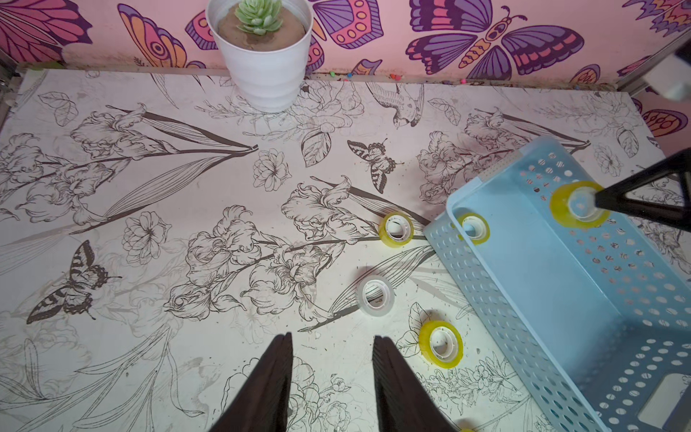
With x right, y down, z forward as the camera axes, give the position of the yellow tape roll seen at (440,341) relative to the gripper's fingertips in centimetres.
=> (13.5, 10.4, 21.3)
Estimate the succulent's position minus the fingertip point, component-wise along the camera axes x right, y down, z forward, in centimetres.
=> (-8.7, -26.7, 20.0)
